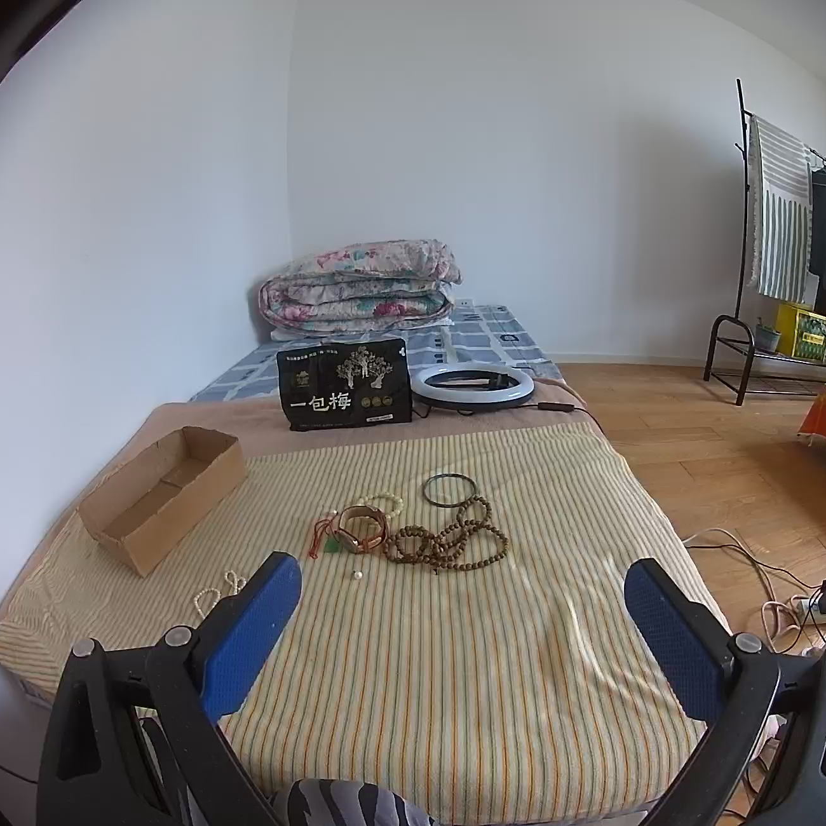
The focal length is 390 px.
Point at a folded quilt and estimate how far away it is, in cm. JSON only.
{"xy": [361, 286], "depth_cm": 130.3}
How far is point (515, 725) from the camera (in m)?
0.243
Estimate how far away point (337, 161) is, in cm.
142.0
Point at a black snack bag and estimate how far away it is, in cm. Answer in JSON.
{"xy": [345, 385], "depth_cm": 66.2}
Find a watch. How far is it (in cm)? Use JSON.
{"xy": [361, 531], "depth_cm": 44.8}
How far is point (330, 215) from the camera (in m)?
1.553
